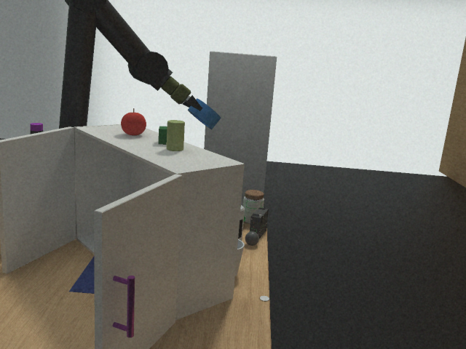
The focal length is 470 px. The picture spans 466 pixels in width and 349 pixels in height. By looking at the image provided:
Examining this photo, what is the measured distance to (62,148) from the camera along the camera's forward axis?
3.848 feet

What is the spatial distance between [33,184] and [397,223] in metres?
3.502

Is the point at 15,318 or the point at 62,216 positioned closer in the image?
the point at 15,318

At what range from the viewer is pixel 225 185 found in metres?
0.949

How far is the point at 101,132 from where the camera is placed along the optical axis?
1162 millimetres

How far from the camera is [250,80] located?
3.336m

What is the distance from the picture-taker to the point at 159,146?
1.065 meters

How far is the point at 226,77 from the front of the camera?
3339 mm

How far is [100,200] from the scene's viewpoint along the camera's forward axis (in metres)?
1.298

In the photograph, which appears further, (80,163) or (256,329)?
(80,163)

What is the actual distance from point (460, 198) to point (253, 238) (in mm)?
4240

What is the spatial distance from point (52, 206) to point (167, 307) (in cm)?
46.0

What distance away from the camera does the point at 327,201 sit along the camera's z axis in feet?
14.714

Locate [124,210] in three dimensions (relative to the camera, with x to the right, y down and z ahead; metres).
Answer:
(-0.162, 0.054, 0.707)

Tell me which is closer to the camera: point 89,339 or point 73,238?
point 89,339

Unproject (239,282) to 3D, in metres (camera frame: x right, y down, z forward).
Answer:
(0.016, 0.258, 1.126)

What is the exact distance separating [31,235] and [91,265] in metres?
0.157

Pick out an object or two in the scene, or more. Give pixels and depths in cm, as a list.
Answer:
- ball (252, 238): 131.2 cm
- jar (252, 203): 146.2 cm
